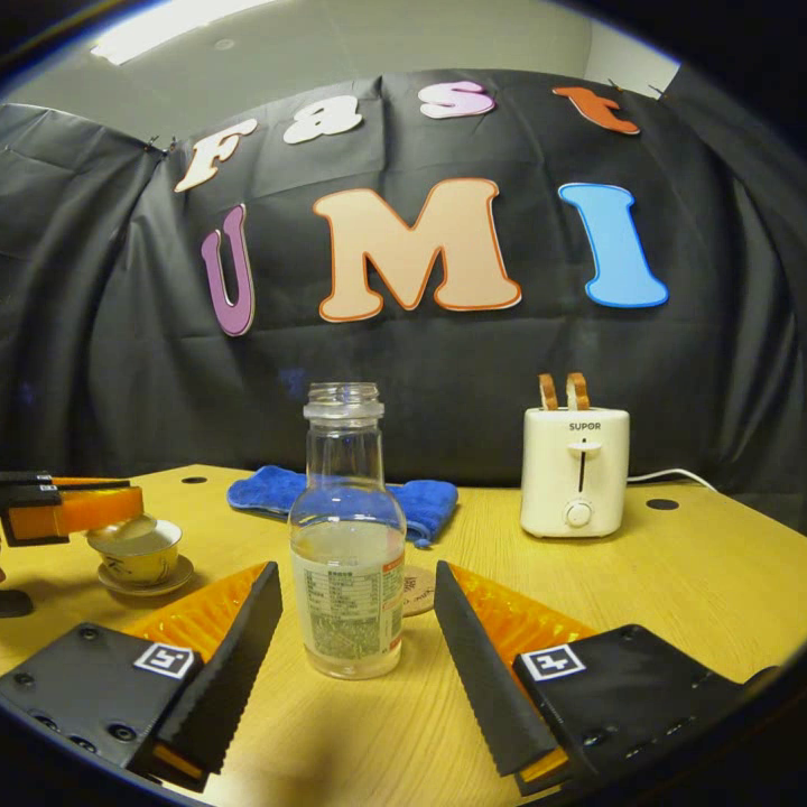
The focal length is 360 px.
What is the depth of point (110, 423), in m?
0.948
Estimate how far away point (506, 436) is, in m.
0.582
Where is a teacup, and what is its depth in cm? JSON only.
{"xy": [136, 545], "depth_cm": 22.7}
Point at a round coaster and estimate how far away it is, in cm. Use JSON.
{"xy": [419, 584], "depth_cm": 28.0}
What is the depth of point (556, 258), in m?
0.505
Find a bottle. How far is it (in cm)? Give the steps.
Position in the image: (345, 517)
Edges: (289, 530), (405, 530)
Apparent size = 405 − 289 = 116 px
Physical size ≈ 5.4 cm
Depth = focal length × physical size ÷ apparent size = 360 × 5.4 ÷ 116 = 16.8 cm
